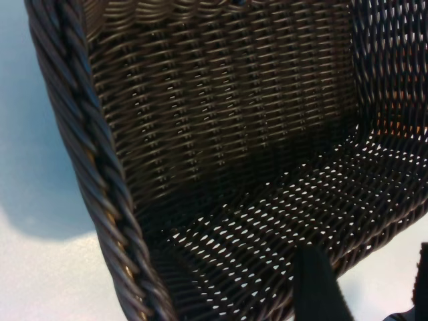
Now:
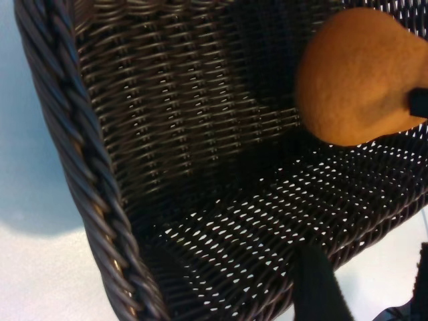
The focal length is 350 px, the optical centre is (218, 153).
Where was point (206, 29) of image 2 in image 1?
[212, 36]
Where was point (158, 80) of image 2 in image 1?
[165, 87]
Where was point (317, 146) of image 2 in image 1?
[322, 150]
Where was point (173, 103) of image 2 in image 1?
[180, 109]
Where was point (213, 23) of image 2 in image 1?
[220, 29]
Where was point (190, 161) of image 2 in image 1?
[197, 166]
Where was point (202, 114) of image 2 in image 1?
[209, 119]
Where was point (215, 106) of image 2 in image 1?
[222, 112]
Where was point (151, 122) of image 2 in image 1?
[159, 128]
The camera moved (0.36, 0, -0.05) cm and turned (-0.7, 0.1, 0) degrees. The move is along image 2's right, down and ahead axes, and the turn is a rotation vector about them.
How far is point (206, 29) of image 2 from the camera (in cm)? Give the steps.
Match in image 1: (212, 36)
Lens distortion: small
With the camera's turn undone = (212, 36) rotated by (0.7, -0.1, 0) degrees = (211, 31)
Parallax in x = 211 - 206 = 5 px, too small to triangulate
Estimated depth ≈ 22.2 cm
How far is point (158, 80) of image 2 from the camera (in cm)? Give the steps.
Match in image 1: (165, 87)
Lens distortion: small
With the camera's turn undone = (165, 87) rotated by (0.7, -0.1, 0) degrees = (164, 83)
Parallax in x = 164 - 158 = 6 px, too small to triangulate
Estimated depth ≈ 21.0 cm
